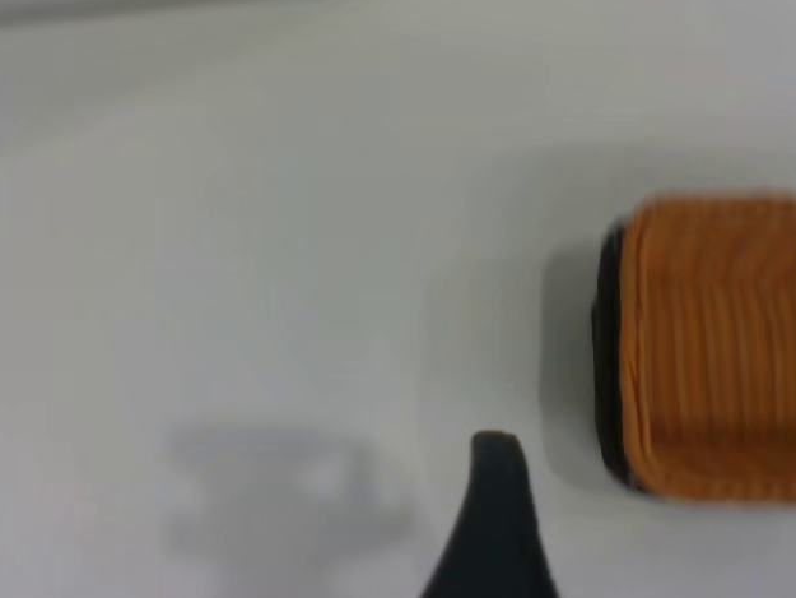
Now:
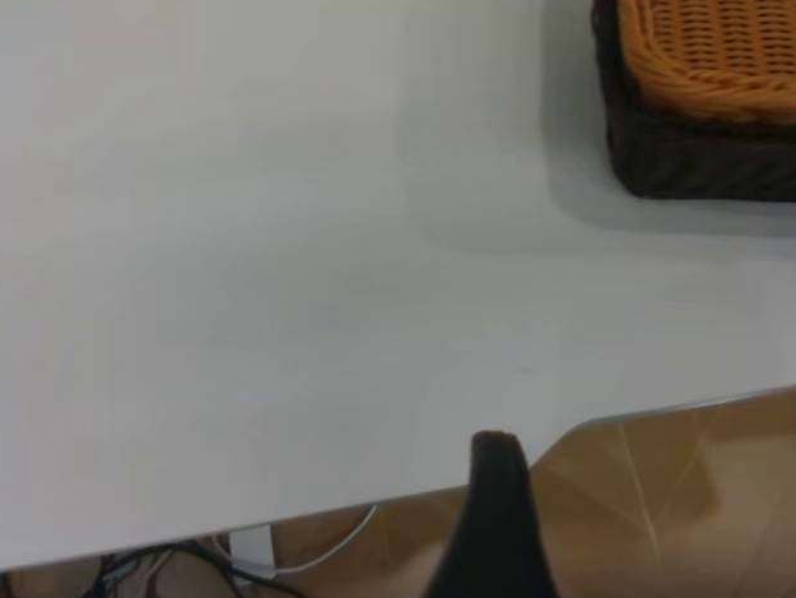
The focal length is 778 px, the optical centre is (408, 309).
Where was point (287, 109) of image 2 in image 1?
[312, 396]
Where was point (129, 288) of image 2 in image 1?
[182, 580]
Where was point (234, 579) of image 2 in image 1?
out of view
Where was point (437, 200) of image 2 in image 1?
[445, 483]
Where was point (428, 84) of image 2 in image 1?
[435, 368]
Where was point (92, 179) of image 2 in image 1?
[142, 473]
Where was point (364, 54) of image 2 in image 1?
[379, 339]
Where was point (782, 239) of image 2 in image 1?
[727, 513]
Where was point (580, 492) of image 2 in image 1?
hidden
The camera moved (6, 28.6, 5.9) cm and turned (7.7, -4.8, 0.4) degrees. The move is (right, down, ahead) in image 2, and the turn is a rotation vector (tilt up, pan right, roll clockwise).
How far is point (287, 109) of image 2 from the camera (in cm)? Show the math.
Match in image 1: (312, 396)
Lens distortion: small
Corrected for the turn = (312, 396) rotated by (-7.7, 4.8, -0.4) degrees = (377, 504)
Disparity in y = 504 - 109 = 395 px
Pixels from centre = 504 - 309 = 195 px
Depth = (focal length × move down - pixels from centre × move ahead) / disparity = (778 × 28.6 - 195 × 5.9) / 395 = (22250.8 - 1150.5) / 395 = 21100.3 / 395 = 53.4 cm
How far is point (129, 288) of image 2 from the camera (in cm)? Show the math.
Match in image 1: (182, 580)
Lens distortion: small
Corrected for the turn = (182, 580) rotated by (-7.7, 4.8, -0.4) degrees = (243, 698)
Disparity in y = 698 - 288 = 410 px
Pixels from centre = 698 - 309 = 389 px
Depth = (focal length × move down - pixels from centre × move ahead) / disparity = (778 × 28.6 - 389 × 5.9) / 410 = (22250.8 - 2295.1) / 410 = 19955.7 / 410 = 48.7 cm
